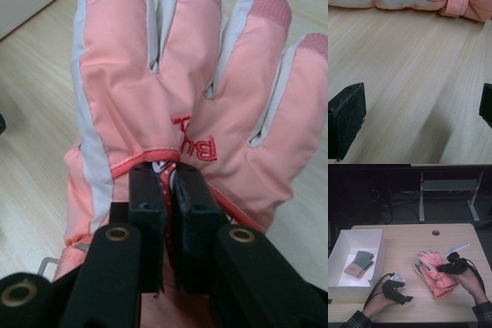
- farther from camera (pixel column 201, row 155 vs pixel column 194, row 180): pixel column 201, row 155
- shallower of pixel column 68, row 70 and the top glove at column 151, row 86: the top glove at column 151, row 86
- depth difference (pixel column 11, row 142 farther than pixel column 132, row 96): 14.0 cm
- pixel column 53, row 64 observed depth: 27.1 cm
